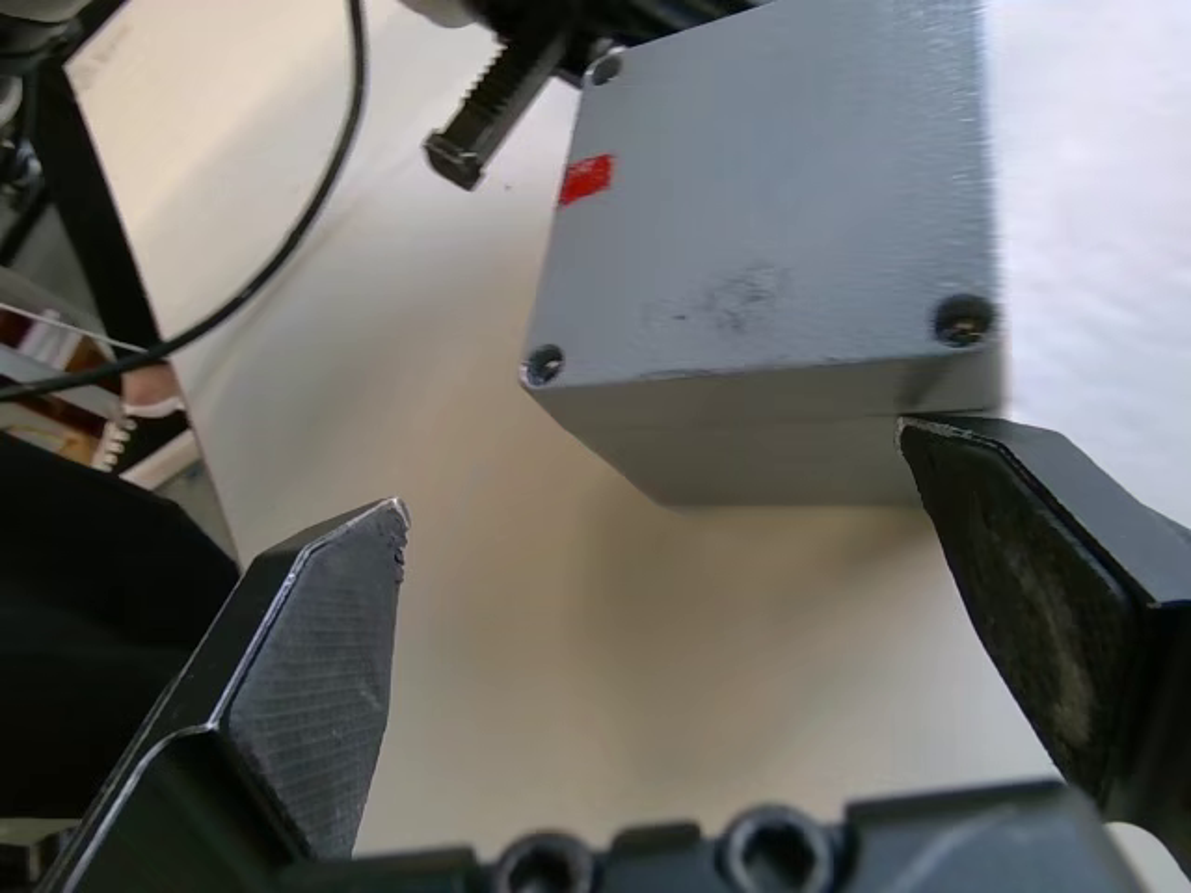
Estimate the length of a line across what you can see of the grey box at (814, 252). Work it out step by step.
Real size: about 6.6 cm
Opposite edges: (549, 252), (992, 252)
Size in pixels = 992 - 549 = 443 px
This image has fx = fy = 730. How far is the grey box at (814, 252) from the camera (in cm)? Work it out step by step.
Distance from the camera = focal length * real size / size in pixels = 730 * 6.6 / 443 = 10.9 cm
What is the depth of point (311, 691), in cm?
7.3
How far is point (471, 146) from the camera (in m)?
0.153
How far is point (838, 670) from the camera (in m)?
0.120
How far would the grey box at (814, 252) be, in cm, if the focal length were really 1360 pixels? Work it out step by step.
Distance from the camera = focal length * real size / size in pixels = 1360 * 6.6 / 443 = 20.3 cm
